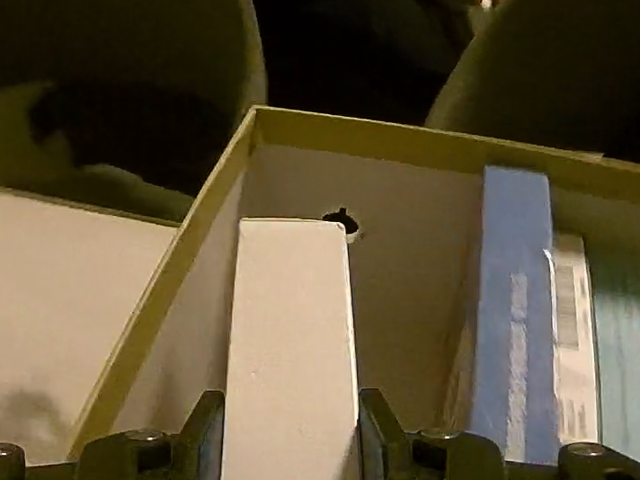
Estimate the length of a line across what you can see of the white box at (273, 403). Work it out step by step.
Physical size ≈ 2.4 cm
Edge pixels: (226, 403), (356, 403)
Apparent size = 356 − 226 = 130 px
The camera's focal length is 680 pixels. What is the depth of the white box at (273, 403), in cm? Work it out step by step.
Distance from the camera = focal length × physical size / apparent size = 680 × 2.4 / 130 = 12.6 cm
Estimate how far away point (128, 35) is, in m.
0.64
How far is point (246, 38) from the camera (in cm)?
59.3
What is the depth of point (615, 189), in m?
0.20
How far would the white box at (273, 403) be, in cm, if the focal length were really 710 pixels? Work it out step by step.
Distance from the camera = focal length × physical size / apparent size = 710 × 2.4 / 130 = 13.1 cm
